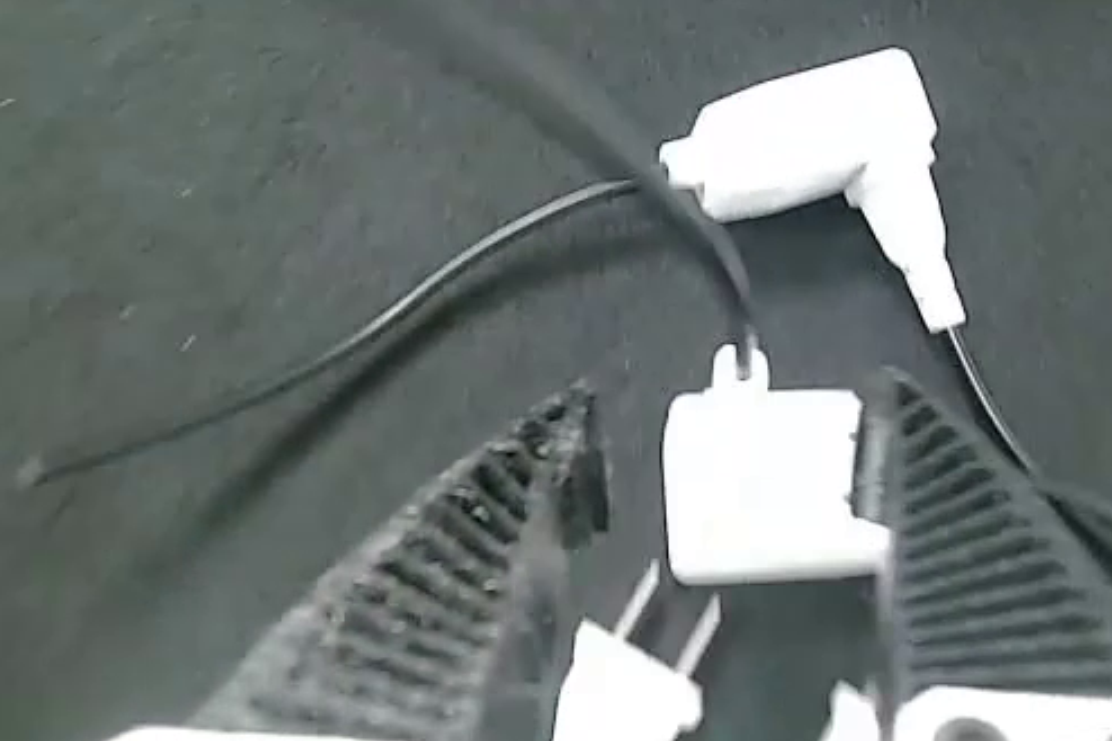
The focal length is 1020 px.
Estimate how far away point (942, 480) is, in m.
0.107
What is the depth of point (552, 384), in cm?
20.7
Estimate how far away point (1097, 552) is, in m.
0.206
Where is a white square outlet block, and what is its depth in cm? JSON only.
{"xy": [764, 487], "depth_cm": 18.5}
